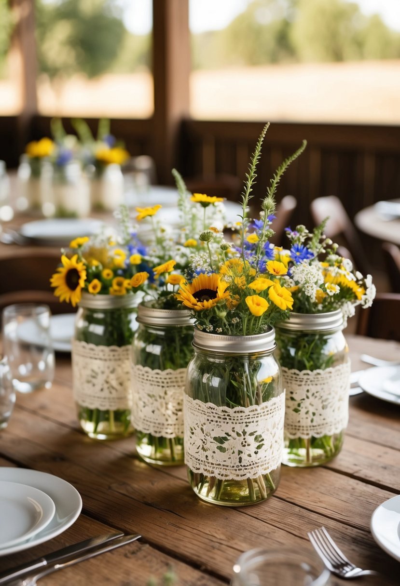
Camera-to-silver jar lid at (234, 342) range?
a) 114.1 centimeters b) 202.8 centimeters c) 360.6 centimeters d) 64.2 centimeters
a
Depth of the silver fork at (335, 556) from the viewer?
a) 186.2 centimeters b) 63.9 centimeters c) 109.1 centimeters
c
Depth to the glass mason jar at (234, 418), please.
a) 449.7 centimeters b) 116.0 centimeters c) 58.9 centimeters d) 228.4 centimeters
b
Which is the more distant of pixel (102, 333) and the wildflower bouquet at (236, 359)?
a) pixel (102, 333) b) the wildflower bouquet at (236, 359)
a
Could you check which is nearer to the camera, pixel (62, 381) or the white lace ribbon at (233, 438)?
a) pixel (62, 381) b) the white lace ribbon at (233, 438)
b
Need depth of pixel (172, 495) from the camera.
a) 38.5 centimeters b) 68.7 centimeters c) 122.6 centimeters d) 218.9 centimeters
c
How far does the silver fork at (335, 556) sit from the white lace ribbon at (233, 438)?
a) 34.1 centimeters b) 16.5 centimeters
b
Give me the depth of pixel (220, 497).
a) 120.0 centimeters b) 175.4 centimeters c) 256.5 centimeters d) 82.1 centimeters
a
